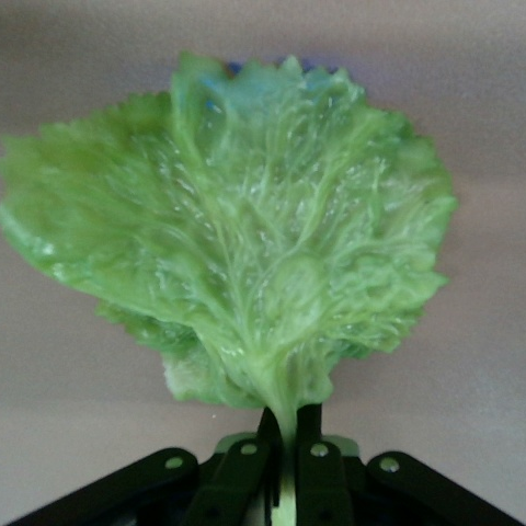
The leaf: how wide, in cm? Round it. Answer in a sentence.
Answer: The true width of the leaf is 10 cm.
The leaf is how far from the camera, in cm? Round it. Answer in a sentence.
Answer: Looking through the camera, the leaf is about 10 cm away.
